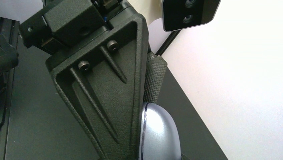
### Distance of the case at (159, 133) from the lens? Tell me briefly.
The depth of the case at (159, 133) is 9.0 cm.

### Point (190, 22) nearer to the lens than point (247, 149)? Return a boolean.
True

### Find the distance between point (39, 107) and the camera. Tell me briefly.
Along the camera's viewing axis, point (39, 107) is 37.0 cm out.

